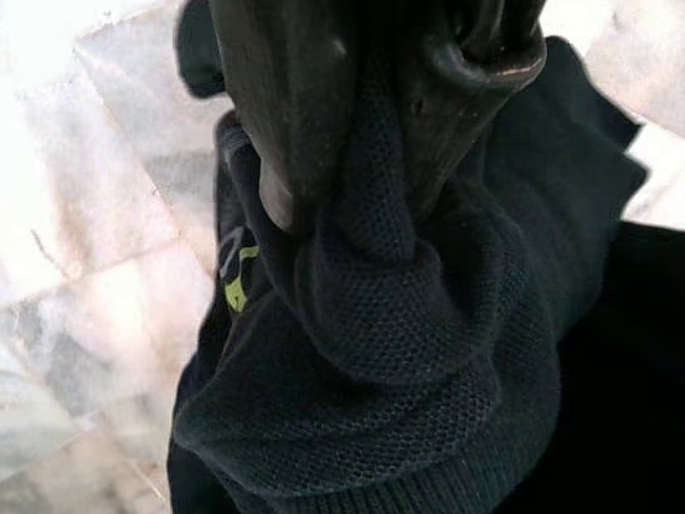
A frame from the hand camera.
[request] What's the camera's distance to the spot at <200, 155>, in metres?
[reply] approx. 0.76 m
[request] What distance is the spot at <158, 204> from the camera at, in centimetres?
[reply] approx. 78 cm
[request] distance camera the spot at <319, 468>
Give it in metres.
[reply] approx. 0.07 m
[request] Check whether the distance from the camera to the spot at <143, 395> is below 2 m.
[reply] yes
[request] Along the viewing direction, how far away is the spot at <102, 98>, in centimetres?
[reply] approx. 69 cm
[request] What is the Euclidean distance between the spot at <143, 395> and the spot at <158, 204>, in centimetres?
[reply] approx. 39 cm
